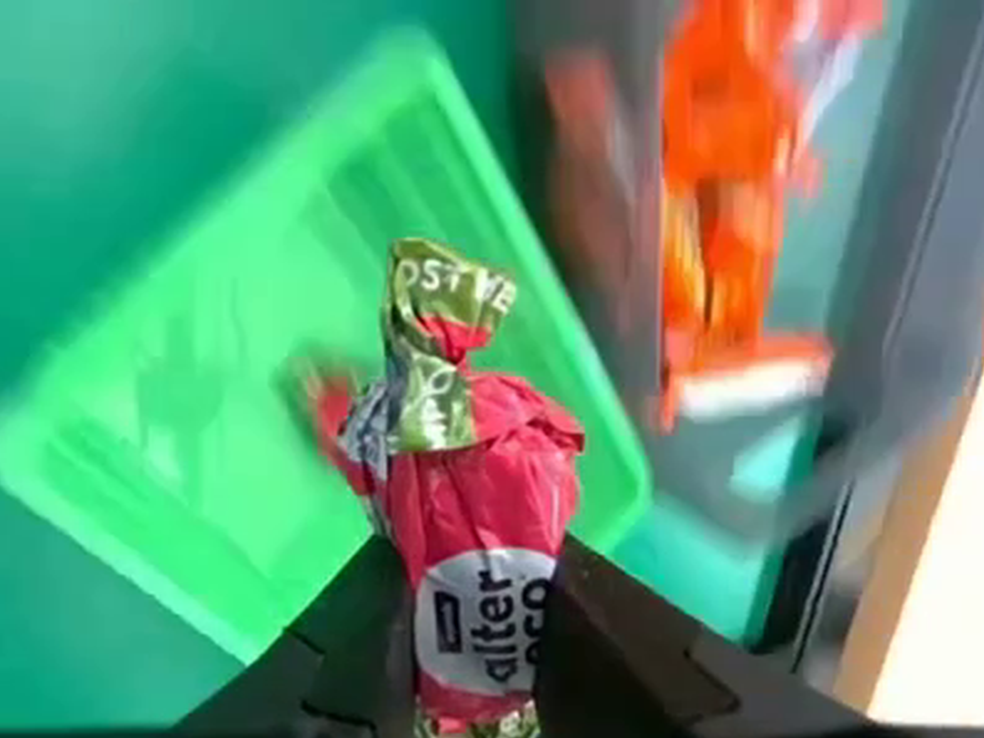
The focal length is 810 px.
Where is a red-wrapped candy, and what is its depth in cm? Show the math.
Position in the image: (467, 531)
Edges: (379, 526), (576, 460)
Size in pixels = sqrt((576 - 379)**2 + (526 - 460)**2) = 208 px
Actual size ~ 2.4 cm
Distance from the camera = focal length * actual size / size in pixels = 810 * 2.4 / 208 = 9.3 cm
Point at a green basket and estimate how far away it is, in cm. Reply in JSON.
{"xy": [226, 422], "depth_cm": 21.8}
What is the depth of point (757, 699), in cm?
6.5
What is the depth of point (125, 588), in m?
0.221
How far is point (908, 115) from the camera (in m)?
0.353
